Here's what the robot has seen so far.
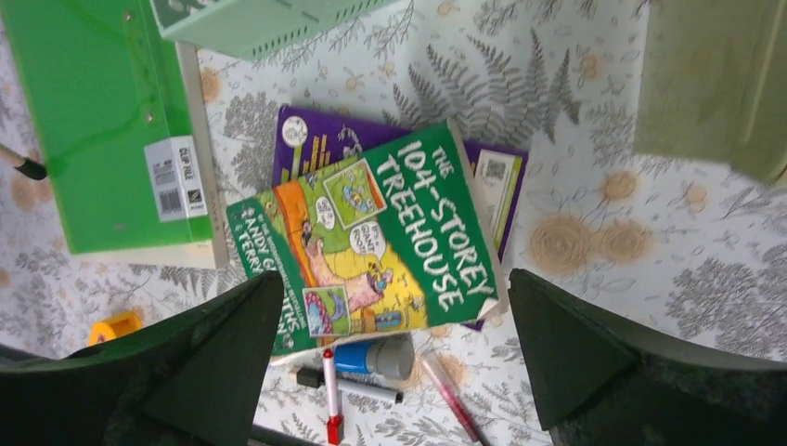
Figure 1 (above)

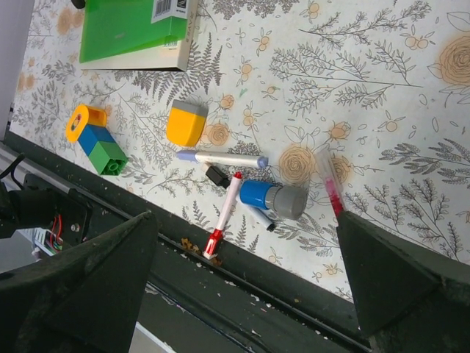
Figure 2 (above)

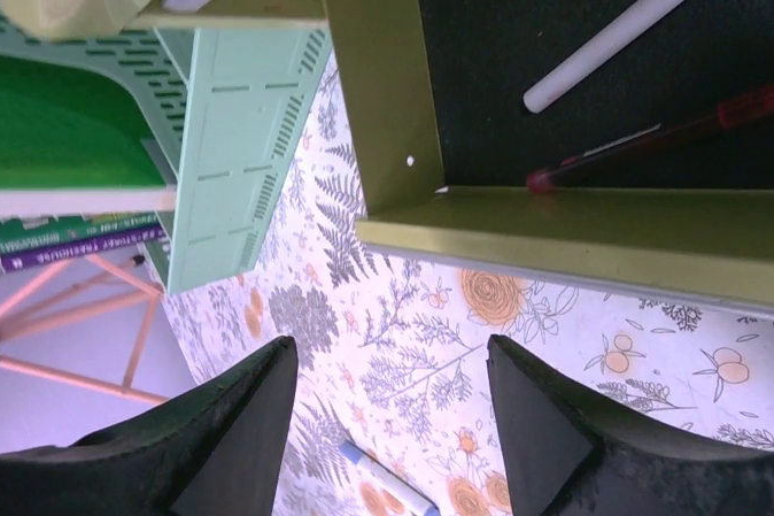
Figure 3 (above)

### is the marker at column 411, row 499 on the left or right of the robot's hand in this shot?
right

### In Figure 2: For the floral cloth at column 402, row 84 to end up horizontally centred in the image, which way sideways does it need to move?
left

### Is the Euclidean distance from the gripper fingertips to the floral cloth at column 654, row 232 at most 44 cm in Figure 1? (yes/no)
yes

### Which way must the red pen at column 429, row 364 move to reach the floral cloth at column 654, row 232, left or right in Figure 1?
right

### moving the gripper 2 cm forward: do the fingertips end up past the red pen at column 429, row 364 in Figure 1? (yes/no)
no

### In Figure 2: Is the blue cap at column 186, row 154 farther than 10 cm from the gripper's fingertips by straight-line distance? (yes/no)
yes

